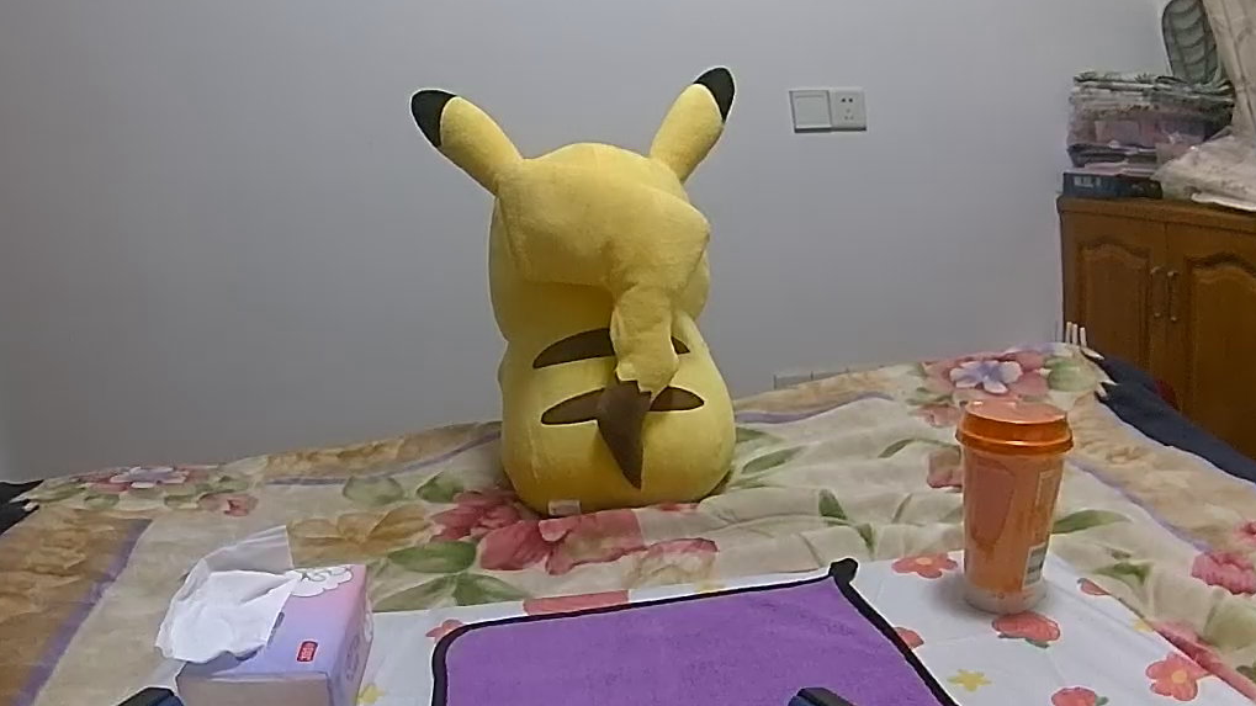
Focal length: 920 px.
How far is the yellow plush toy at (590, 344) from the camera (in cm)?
88.7
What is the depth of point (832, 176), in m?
1.78
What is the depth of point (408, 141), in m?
1.74
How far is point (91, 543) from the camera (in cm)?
86.8
